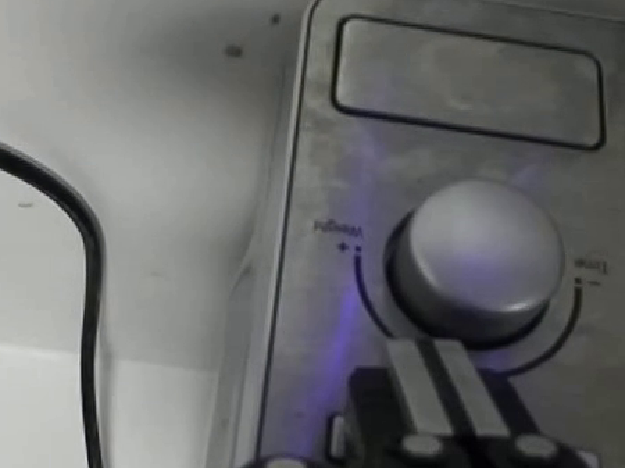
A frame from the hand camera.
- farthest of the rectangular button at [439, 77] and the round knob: The rectangular button
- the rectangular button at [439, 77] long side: 2.3 inches
